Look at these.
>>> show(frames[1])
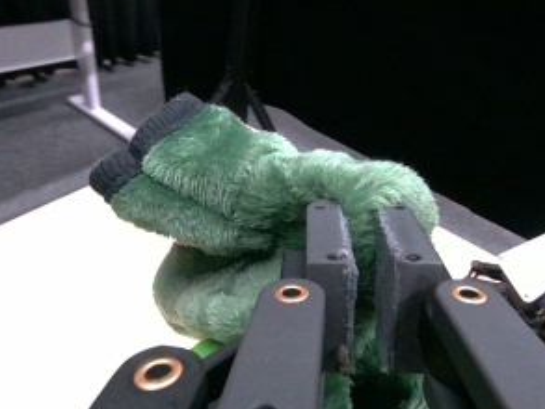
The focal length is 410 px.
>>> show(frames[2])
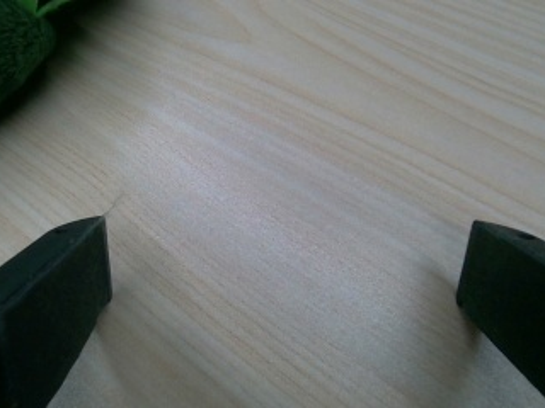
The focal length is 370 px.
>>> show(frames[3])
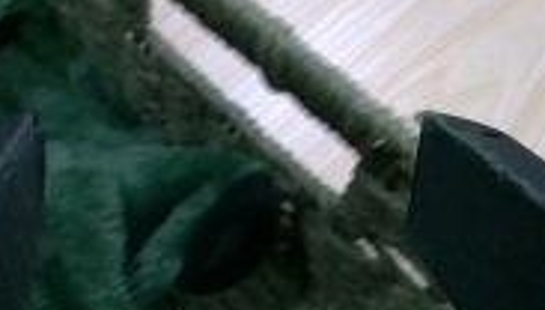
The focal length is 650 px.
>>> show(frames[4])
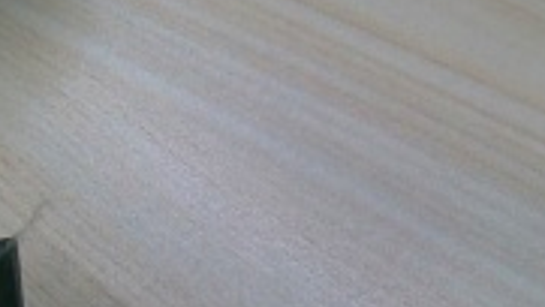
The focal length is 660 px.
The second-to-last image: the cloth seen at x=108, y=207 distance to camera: 171 mm
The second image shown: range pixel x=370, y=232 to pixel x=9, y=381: 89 mm
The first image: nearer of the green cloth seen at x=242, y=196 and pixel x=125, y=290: the green cloth seen at x=242, y=196
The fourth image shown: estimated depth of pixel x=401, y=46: 130 mm
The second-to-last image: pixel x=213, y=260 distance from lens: 192 mm
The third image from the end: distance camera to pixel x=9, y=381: 51 mm
